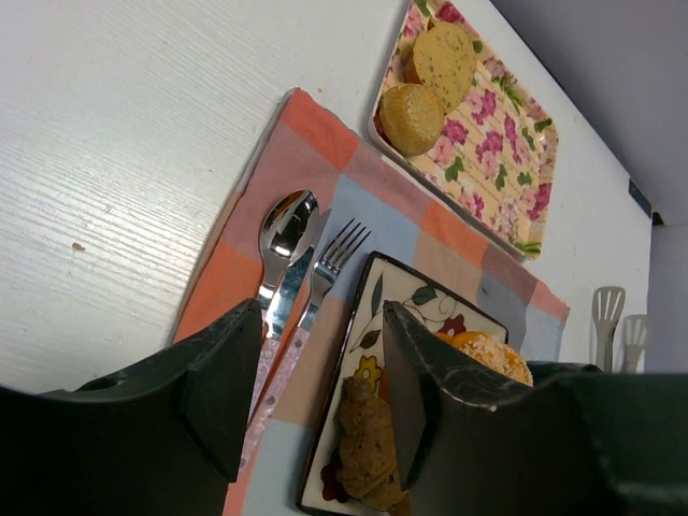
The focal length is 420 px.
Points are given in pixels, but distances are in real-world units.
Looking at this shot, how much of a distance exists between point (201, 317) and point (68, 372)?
8.2 cm

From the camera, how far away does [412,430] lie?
9.1 centimetres

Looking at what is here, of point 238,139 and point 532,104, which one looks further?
point 532,104

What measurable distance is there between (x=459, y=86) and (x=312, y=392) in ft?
1.115

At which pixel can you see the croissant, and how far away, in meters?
(371,446), 0.295 meters

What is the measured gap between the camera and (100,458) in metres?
0.055

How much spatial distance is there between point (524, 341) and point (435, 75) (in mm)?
322

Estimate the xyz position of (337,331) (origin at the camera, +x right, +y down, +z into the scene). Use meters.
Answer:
(0.001, 0.058, 0.351)

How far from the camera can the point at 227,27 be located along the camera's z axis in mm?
323

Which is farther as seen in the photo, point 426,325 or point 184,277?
point 426,325

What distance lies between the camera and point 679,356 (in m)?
0.744

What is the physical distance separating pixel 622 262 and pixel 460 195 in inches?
17.30

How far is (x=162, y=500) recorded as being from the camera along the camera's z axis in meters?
0.073

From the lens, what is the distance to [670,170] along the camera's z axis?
2.408 ft

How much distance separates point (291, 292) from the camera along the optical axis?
12.96 inches

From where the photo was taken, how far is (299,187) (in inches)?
13.35

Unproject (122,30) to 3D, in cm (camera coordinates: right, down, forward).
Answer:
(-14.3, -15.4, 27.8)

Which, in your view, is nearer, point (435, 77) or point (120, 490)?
point (120, 490)
